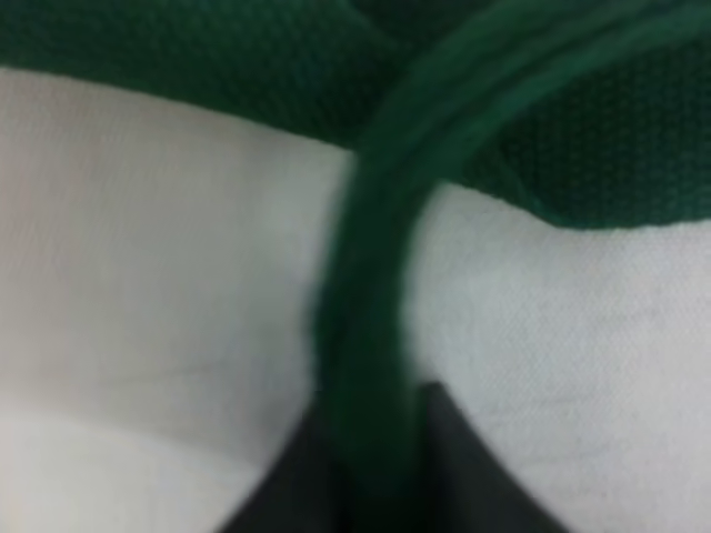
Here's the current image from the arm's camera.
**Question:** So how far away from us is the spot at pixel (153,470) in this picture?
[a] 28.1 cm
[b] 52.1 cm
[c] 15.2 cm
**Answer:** [c] 15.2 cm

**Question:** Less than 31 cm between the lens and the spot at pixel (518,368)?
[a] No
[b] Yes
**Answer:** [b] Yes

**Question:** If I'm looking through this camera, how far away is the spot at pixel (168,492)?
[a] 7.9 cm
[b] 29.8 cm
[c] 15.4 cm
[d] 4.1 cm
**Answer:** [c] 15.4 cm

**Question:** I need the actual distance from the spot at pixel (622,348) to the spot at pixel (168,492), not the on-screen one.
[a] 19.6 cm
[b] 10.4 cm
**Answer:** [b] 10.4 cm

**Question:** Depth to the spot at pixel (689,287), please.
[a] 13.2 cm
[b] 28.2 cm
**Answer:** [a] 13.2 cm

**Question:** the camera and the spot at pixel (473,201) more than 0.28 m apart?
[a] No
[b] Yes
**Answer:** [a] No

